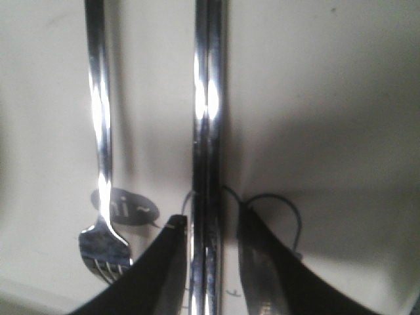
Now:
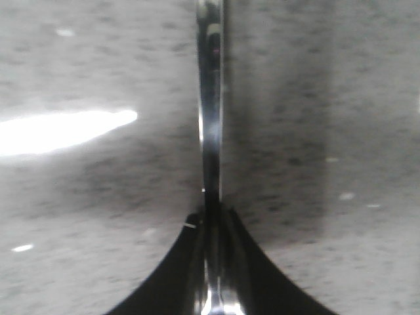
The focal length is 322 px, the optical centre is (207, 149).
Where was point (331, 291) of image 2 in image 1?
out of view
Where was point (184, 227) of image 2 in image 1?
on the gripper
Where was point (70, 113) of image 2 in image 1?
out of view
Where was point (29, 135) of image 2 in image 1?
out of view
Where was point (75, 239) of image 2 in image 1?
out of view
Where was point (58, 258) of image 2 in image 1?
out of view
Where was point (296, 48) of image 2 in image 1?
out of view
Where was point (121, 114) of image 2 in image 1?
out of view
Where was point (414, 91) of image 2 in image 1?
out of view
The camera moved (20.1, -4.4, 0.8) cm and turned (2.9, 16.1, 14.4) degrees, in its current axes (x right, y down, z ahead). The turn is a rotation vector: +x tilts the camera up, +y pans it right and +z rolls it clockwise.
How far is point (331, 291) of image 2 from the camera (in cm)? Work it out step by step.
Same point in image 1: out of view, so can't triangulate
Depth by eye ≈ 14.4 cm
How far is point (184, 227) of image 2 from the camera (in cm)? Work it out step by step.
Same point in image 1: it moves with the camera, so can't triangulate
Depth by eye ≈ 10.1 cm
